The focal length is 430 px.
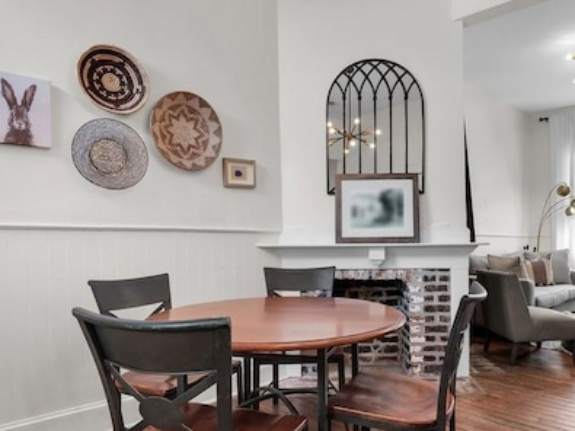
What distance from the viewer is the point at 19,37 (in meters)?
2.32

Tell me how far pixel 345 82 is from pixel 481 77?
287 centimetres

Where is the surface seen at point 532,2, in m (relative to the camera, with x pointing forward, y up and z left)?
(2.94, 1.48, -1.72)

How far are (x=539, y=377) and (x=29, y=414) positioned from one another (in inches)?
130

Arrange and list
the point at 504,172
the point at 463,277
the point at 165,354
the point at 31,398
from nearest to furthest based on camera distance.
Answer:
the point at 165,354, the point at 31,398, the point at 463,277, the point at 504,172

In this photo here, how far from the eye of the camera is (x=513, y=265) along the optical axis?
15.6 feet

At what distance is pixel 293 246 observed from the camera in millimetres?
3082

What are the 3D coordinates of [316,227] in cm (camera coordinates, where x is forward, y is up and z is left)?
(324, -10, -24)

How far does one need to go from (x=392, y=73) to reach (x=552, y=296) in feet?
10.7

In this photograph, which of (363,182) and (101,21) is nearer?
(101,21)

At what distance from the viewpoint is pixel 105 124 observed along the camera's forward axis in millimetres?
2536

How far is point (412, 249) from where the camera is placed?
299cm

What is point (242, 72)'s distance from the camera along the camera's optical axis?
313 centimetres

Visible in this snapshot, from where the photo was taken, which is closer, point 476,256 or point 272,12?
point 272,12

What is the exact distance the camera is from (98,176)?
2.49 metres

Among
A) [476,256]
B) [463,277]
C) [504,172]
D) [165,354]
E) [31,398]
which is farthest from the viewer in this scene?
[504,172]

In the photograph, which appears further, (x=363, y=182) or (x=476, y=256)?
(x=476, y=256)

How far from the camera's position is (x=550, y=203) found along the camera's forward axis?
622 cm

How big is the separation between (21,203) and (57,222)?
0.58 feet

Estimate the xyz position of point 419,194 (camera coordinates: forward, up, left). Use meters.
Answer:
(3.13, 0.15, -1.00)

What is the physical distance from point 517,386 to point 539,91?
4.41 metres

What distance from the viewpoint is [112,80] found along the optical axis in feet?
8.45

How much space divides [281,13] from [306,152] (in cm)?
104
